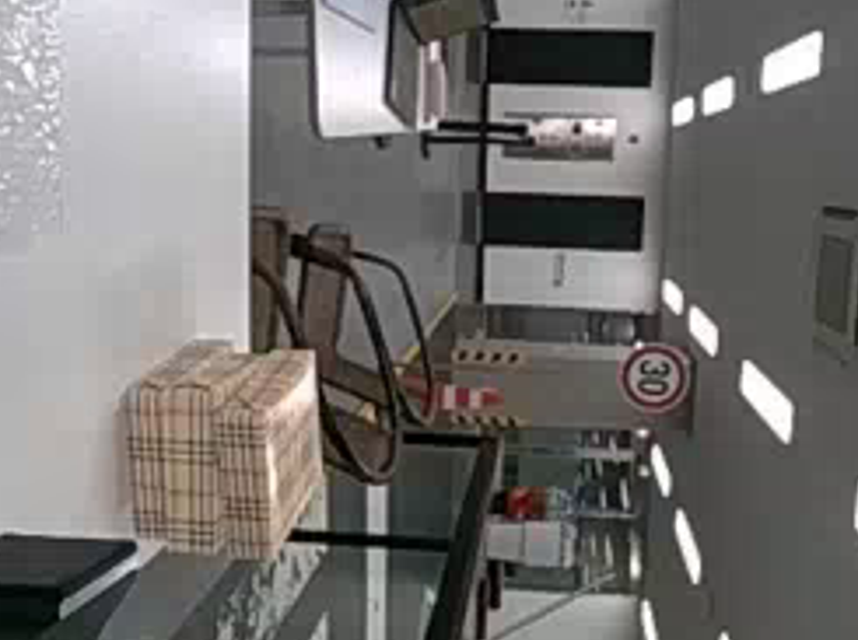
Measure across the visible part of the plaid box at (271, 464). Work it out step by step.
Actual size ≈ 12.4 cm
Endpoints: (265, 359), (277, 551)
Size in the image = √((277 − 265)² + (551 − 359)²) = 192 px
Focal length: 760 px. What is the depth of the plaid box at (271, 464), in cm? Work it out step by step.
Distance from the camera = focal length × actual size / size in the image = 760 × 12.4 / 192 = 49.1 cm
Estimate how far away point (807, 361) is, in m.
4.686
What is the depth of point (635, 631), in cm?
945.7
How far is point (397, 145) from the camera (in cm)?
527.5
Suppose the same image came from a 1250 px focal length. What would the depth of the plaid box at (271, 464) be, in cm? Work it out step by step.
Distance from the camera = focal length × actual size / size in the image = 1250 × 12.4 / 192 = 80.7 cm
